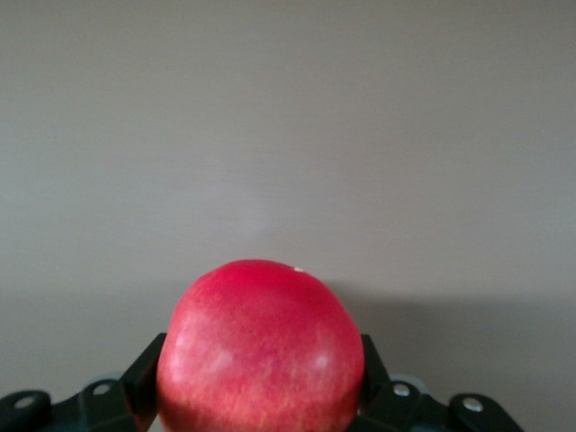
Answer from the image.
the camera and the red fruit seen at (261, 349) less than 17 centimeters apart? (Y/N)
Y.
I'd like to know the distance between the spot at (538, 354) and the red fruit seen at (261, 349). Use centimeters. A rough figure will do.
Best guess: 18 centimeters.
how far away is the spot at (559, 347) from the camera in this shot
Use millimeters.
200 millimeters.
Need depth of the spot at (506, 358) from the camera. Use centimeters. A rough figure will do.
Close to 20 centimeters.
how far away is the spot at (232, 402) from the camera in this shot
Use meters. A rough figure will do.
About 0.10 meters.
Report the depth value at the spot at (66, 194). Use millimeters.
The depth is 246 millimeters.
